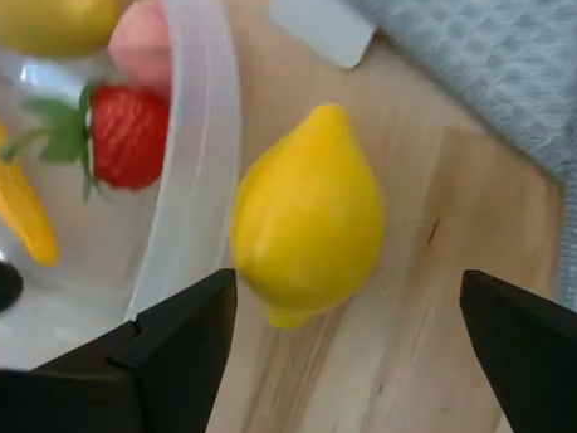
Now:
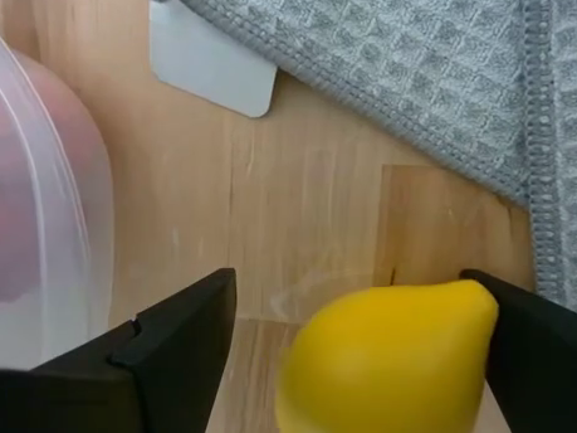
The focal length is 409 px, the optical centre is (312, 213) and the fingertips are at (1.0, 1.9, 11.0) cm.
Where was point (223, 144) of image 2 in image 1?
[314, 89]
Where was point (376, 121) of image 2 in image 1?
[449, 88]
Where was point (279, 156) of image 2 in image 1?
[359, 106]
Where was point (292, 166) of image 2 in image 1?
[369, 119]
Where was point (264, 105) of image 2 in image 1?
[356, 58]
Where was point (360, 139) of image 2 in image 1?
[431, 101]
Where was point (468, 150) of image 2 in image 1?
[523, 125]
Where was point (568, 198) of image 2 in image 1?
out of view
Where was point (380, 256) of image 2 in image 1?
[428, 205]
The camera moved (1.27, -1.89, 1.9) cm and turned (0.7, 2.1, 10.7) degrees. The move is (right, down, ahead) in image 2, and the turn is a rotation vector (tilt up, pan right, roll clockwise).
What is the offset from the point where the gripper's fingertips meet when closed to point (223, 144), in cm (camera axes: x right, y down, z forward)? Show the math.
Same point in image 1: (314, 89)
Lens distortion: small
Without the rotation = (314, 89) rotated by (-0.7, -2.1, -10.7) degrees = (277, 97)
Disparity in x = 277 - 223 = 54 px
Pixels from centre = 277 - 312 = -35 px
Depth = (focal length * move right - pixels from centre * move ahead) / disparity = (409 * 1.27 - (-35) * 1.9) / 54 = (519.43 - (-66.5)) / 54 = 585.93 / 54 = 10.9 cm
Right of the camera = (x - centre x) * depth / focal length = (223 - 312) * 10.9 / 409 = -2.4 cm
Down from the camera = (y - centre y) * depth / focal length = (144 - 213) * 10.9 / 409 = -1.8 cm
Offset = (right, down, depth) - fingertips = (-2.4, -1.8, 10.9) - (1.0, 1.9, 11.0) = (-3.4, -3.7, -0.1) cm
Would closing now pinch that exact spot? no
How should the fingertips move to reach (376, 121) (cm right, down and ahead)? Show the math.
Same point in image 1: (449, 88)
Lens distortion: small
Without the rotation = (449, 88) rotated by (-0.7, -2.1, -10.7) degrees = (407, 73)
Disparity in y = 73 - 121 = -48 px
Pixels from centre = 73 - 213 = -140 px
Depth = (focal length * move down - pixels from centre * move ahead) / disparity = (409 * (-1.89) - (-140) * 1.9) / (-48) = (-773.01 - (-266)) / (-48) = -507.01 / (-48) = 10.6 cm
Right of the camera = (x - centre x) * depth / focal length = (376 - 312) * 10.6 / 409 = 1.7 cm
Down from the camera = (y - centre y) * depth / focal length = (121 - 213) * 10.6 / 409 = -2.4 cm
Offset = (right, down, depth) - fingertips = (1.7, -2.4, 10.6) - (1.0, 1.9, 11.0) = (0.7, -4.3, -0.4) cm
Would closing now pinch that exact spot? no
